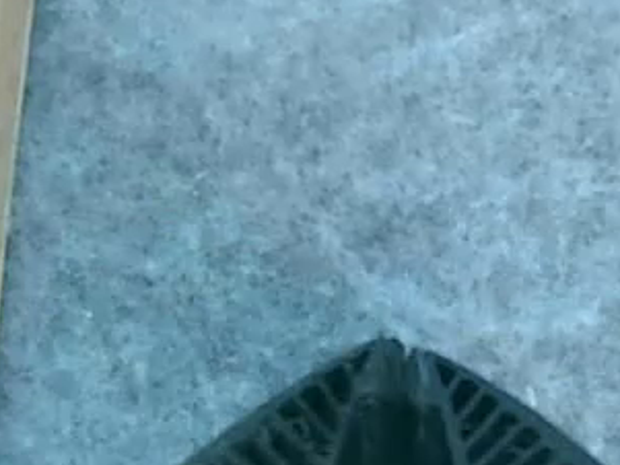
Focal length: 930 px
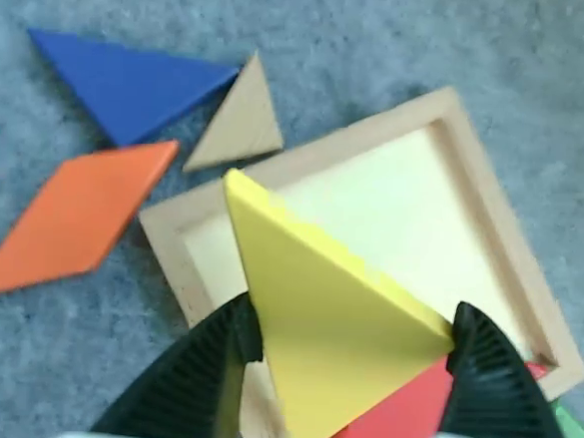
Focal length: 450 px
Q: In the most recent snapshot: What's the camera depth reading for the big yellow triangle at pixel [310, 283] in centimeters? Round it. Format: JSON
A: {"answer_cm": 10}
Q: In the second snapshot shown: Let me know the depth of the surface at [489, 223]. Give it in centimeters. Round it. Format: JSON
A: {"answer_cm": 16}
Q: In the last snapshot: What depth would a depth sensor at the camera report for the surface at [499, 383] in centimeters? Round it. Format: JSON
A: {"answer_cm": 9}
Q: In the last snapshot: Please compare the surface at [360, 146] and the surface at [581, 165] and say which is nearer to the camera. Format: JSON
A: {"answer": "surface at [360, 146]"}
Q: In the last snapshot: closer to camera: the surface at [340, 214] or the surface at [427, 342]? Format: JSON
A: {"answer": "surface at [427, 342]"}
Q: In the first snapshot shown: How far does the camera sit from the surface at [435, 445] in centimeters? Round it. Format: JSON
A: {"answer_cm": 11}
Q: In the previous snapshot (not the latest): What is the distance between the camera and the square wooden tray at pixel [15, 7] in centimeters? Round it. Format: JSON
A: {"answer_cm": 16}
